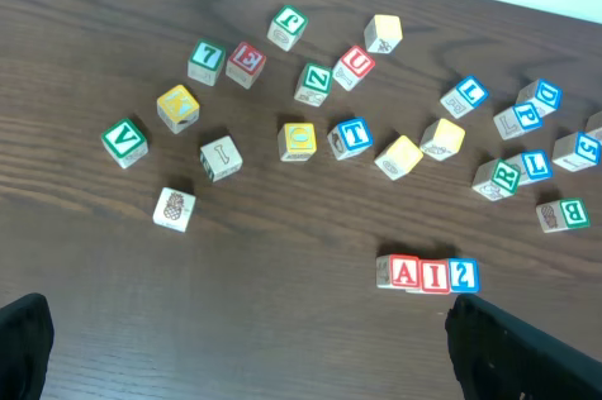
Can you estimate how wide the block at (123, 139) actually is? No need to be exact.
around 3cm
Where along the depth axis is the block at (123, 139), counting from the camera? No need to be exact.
around 37cm
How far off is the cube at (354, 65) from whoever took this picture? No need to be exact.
around 44cm
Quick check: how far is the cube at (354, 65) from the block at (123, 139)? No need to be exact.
around 25cm
